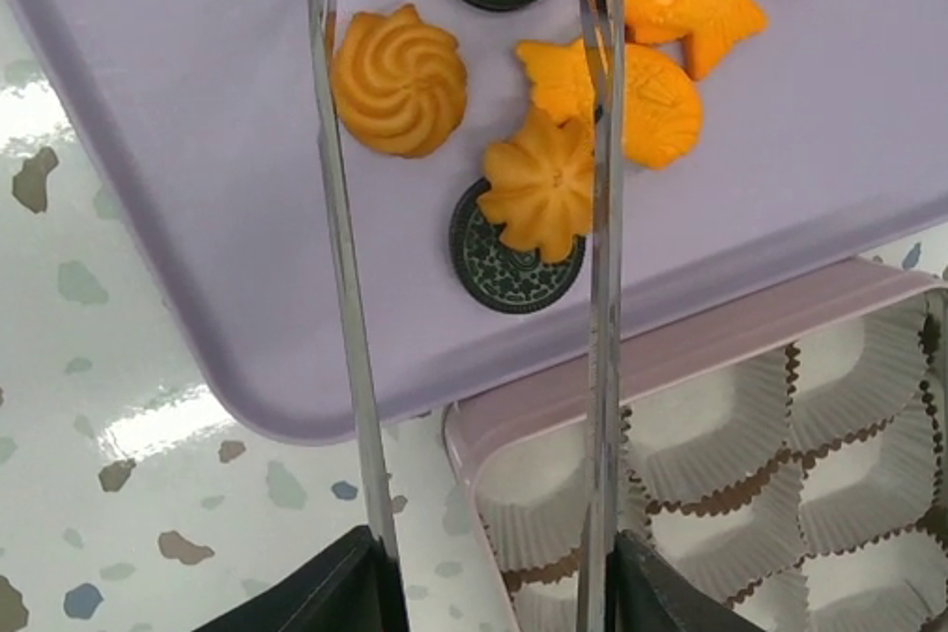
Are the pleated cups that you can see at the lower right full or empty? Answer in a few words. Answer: They look empty
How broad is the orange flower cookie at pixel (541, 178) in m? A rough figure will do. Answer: around 0.03m
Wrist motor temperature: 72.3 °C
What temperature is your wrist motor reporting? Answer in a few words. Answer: 72.3 °C
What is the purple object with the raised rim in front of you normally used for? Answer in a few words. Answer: Holding or serving food
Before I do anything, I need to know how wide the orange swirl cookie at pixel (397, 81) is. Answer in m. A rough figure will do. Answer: around 0.04m
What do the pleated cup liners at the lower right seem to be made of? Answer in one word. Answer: Paper
